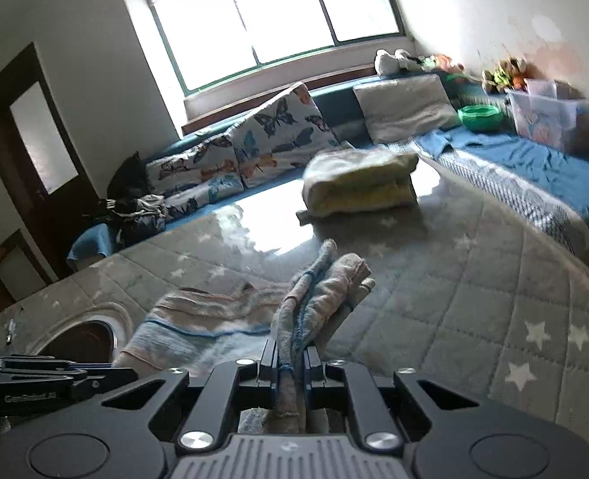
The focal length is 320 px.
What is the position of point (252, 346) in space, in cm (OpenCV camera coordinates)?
(-2.8, 7.0, 20.0)

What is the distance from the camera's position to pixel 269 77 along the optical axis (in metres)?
2.380

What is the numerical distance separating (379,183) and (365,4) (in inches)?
111.03

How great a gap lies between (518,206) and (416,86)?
3.903ft

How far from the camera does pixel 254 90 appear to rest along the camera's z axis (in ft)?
7.918

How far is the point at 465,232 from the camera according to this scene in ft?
0.978

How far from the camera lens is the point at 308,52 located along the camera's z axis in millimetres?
2425

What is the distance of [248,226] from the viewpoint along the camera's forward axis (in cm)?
47.0

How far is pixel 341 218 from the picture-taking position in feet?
1.316

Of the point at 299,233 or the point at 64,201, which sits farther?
the point at 64,201

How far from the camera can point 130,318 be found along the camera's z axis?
1.183 ft

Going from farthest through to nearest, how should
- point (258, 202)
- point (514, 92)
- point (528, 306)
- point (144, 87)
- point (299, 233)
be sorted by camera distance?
point (144, 87) → point (514, 92) → point (258, 202) → point (299, 233) → point (528, 306)

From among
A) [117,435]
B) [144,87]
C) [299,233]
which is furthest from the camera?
[144,87]

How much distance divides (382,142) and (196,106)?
5.251 feet

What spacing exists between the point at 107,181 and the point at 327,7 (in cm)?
232.0

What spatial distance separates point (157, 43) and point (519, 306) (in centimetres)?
281.1

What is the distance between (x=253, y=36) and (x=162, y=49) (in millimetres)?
782

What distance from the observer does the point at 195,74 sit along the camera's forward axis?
2427 mm

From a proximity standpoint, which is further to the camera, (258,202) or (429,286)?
(258,202)

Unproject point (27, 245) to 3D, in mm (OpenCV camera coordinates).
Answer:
(-2401, -19, 2111)

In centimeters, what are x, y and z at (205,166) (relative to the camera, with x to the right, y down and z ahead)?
(-51.8, -43.4, 179.0)

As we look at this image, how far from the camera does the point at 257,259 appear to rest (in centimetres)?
37.9

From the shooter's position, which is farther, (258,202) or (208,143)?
(208,143)
